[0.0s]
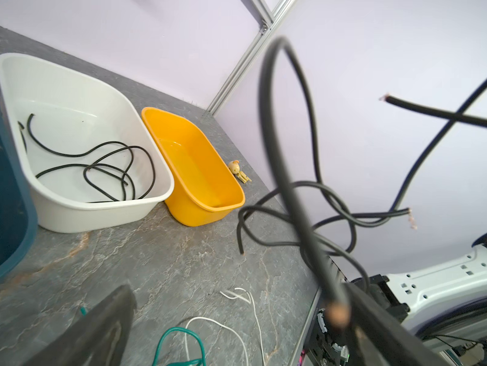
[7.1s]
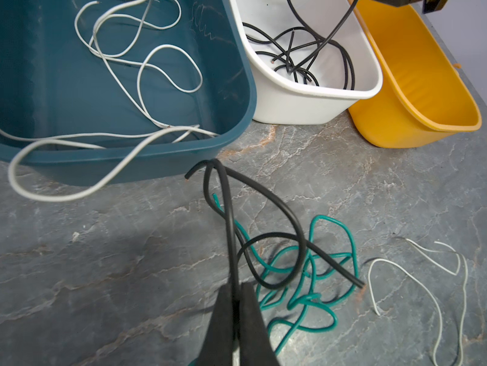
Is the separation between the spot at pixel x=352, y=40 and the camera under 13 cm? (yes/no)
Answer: no
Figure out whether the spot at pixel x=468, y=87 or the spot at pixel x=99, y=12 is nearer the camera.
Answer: the spot at pixel x=99, y=12
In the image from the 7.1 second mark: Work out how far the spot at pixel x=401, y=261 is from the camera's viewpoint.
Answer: 23.5 cm
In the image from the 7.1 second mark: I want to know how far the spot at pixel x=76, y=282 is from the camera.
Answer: 12.5 cm
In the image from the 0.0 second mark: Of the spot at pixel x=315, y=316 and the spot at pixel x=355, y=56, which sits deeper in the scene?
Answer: the spot at pixel x=355, y=56
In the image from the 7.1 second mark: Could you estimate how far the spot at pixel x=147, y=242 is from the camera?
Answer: 14.8 cm
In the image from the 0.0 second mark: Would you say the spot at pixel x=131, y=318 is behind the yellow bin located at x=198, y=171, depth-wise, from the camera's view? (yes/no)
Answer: no
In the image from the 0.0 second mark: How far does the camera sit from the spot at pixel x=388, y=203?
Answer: 65.3 cm
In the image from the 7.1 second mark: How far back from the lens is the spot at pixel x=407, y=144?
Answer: 27.5 cm
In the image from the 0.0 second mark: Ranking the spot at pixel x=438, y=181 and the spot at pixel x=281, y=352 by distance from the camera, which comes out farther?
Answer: the spot at pixel x=438, y=181
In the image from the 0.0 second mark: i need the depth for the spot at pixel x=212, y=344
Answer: 25.6 cm
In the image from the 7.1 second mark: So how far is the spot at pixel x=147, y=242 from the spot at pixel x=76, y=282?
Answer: 4.6 cm
